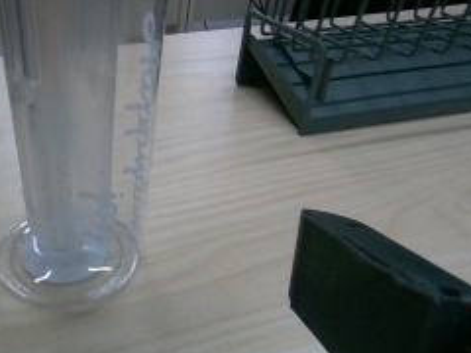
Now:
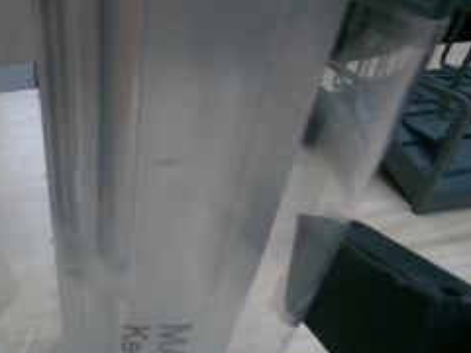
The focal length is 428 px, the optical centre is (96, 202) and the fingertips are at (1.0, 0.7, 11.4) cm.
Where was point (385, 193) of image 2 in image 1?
[281, 123]
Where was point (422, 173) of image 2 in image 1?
[303, 104]
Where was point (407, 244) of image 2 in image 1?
[289, 154]
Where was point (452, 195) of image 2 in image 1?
[324, 120]
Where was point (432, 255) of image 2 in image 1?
[306, 161]
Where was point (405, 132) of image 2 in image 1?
[295, 74]
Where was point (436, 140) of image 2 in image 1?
[315, 79]
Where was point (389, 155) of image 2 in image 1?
[283, 93]
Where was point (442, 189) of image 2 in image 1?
[317, 115]
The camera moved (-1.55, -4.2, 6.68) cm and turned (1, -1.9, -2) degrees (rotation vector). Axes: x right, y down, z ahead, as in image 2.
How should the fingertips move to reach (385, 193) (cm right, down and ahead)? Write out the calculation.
In image 1: (281, 123)
Lens distortion: small
Without the rotation = (281, 123) rotated by (-1, 1.9, 2) degrees = (300, 136)
Parallax in x = 300 - 385 = -85 px
Pixels from centre = 300 - 96 = 204 px
Depth = (focal length · move right - pixels from centre · move ahead) / parallax = (428 · (-1.55) - 204 · 6.68) / (-85) = (-663.4 - 1362.72) / (-85) = -2026.12 / (-85) = 23.8 cm
Right of the camera ≈ 16.3 cm
Down from the camera ≈ -0.5 cm
From the fingertips = (right, down, depth) - fingertips = (16.3, -0.5, 23.8) - (1.0, 0.7, 11.4) = (15.3, -1.2, 12.4) cm
Between the fingers? no
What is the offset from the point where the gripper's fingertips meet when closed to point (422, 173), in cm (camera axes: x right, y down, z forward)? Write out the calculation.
In image 1: (303, 104)
Lens distortion: small
Without the rotation = (303, 104) rotated by (-1, 1.9, 2) degrees = (323, 118)
Parallax in x = 323 - 422 = -99 px
Pixels from centre = 323 - 96 = 227 px
Depth = (focal length · move right - pixels from centre · move ahead) / parallax = (428 · (-1.55) - 227 · 6.68) / (-99) = (-663.4 - 1516.36) / (-99) = -2179.76 / (-99) = 22.0 cm
Right of the camera ≈ 17.0 cm
Down from the camera ≈ -1.5 cm
From the fingertips = (right, down, depth) - fingertips = (17.0, -1.5, 22.0) - (1.0, 0.7, 11.4) = (16.0, -2.2, 10.6) cm
Between the fingers? no
